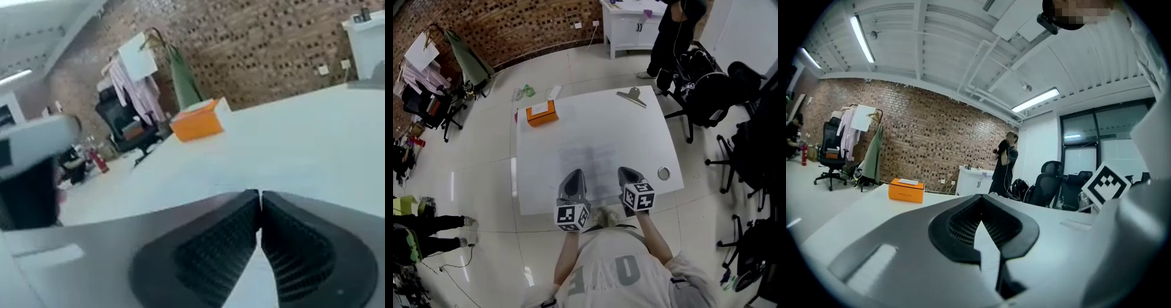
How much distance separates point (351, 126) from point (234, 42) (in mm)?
2026

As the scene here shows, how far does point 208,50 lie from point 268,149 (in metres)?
2.15

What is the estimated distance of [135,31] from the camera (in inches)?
100.34

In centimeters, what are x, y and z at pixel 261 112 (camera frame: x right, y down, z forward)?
(18.0, -10.5, 49.3)

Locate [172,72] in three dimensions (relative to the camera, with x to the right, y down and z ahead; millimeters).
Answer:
(-245, -859, 2063)

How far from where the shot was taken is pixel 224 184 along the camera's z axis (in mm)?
331

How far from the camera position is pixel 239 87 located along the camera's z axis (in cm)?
219.9

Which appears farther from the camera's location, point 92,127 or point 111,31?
point 92,127

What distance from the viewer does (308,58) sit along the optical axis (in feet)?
5.12

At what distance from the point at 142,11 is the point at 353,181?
2.97 metres

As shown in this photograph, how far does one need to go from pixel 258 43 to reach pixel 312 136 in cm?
189.3

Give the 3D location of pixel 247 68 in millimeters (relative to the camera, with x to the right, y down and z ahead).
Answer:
(584, -948, 2002)

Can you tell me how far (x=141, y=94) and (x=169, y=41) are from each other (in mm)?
780

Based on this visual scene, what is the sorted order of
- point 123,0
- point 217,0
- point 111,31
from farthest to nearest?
point 111,31 > point 123,0 > point 217,0

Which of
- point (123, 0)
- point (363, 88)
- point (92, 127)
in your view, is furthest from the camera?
point (92, 127)

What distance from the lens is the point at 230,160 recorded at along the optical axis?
383 millimetres

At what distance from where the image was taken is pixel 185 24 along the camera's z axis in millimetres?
2070

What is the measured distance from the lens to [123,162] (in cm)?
351.5

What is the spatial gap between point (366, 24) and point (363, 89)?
126.8 cm

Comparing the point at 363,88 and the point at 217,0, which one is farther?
the point at 217,0

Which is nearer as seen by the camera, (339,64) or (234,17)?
(339,64)

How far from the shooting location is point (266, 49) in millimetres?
1741

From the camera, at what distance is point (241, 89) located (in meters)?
2.21
